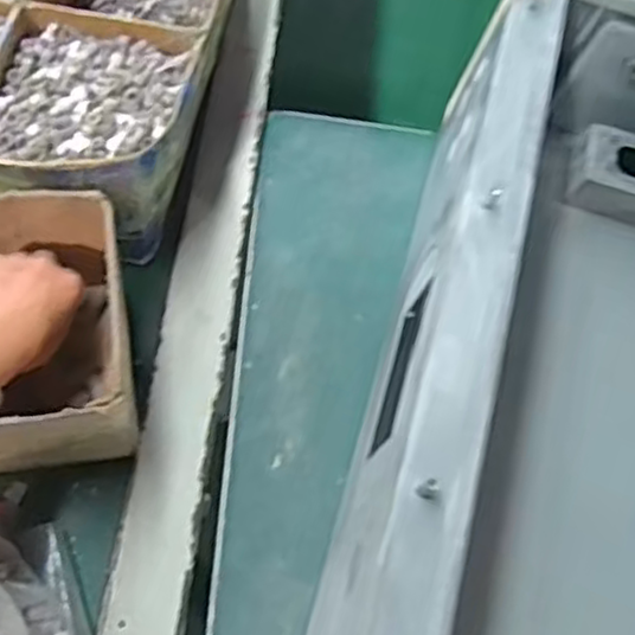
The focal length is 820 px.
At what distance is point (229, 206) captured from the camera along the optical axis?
634 millimetres

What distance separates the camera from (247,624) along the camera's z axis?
1.769 ft

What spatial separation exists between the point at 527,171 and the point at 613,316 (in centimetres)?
19.3

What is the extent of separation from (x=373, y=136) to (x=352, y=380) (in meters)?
0.227

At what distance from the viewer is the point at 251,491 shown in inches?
22.44

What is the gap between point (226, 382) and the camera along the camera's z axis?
58.5cm

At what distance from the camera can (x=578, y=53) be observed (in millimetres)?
665

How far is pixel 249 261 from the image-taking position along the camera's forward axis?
639 millimetres

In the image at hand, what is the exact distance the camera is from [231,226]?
62.6cm

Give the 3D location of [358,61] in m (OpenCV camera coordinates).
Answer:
(0.078, -0.515, 1.612)

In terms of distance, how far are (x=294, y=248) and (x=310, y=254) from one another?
0.014 m

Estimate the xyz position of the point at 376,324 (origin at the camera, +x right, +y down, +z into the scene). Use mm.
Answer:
(41, 2, 640)

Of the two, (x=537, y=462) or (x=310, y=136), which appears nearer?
(x=537, y=462)

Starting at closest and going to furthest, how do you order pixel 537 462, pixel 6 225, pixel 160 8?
1. pixel 6 225
2. pixel 537 462
3. pixel 160 8

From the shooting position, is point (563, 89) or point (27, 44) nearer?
point (27, 44)

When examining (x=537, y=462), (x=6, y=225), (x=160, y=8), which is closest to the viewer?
(x=6, y=225)

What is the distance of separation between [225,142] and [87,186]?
189mm

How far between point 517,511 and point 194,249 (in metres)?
0.283

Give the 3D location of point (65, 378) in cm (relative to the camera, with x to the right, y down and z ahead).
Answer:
(-17.3, 4.1, 55.1)

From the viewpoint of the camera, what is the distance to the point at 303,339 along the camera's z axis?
24.54 inches

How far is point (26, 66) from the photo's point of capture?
1.778ft

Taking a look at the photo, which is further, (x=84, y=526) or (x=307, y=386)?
(x=307, y=386)

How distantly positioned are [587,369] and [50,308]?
382 mm
